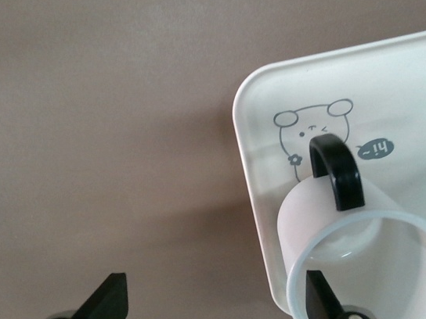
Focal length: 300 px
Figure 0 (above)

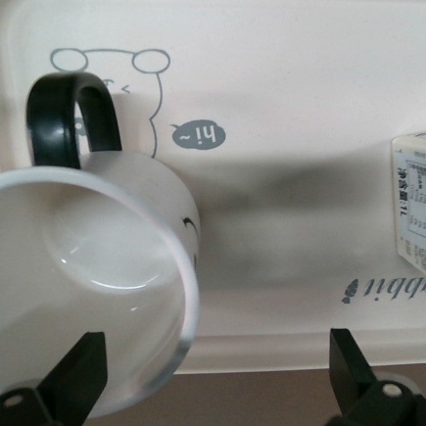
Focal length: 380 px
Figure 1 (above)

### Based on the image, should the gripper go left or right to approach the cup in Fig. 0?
right

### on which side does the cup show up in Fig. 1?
left

